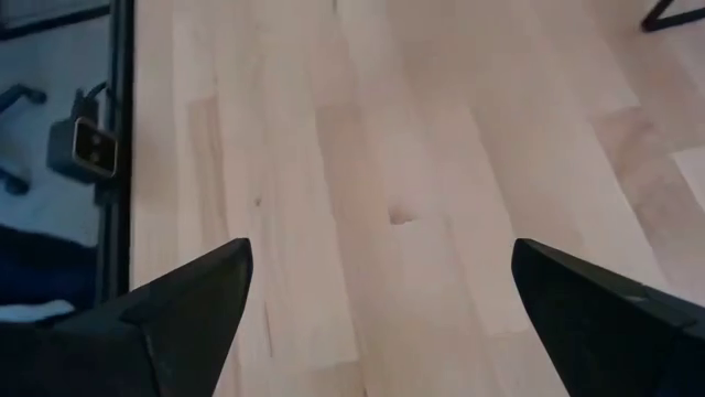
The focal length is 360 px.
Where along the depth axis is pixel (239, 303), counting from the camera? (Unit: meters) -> around 0.095 metres
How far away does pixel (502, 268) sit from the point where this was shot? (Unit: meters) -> around 0.279 metres
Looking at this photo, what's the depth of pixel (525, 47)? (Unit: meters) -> around 0.340 metres
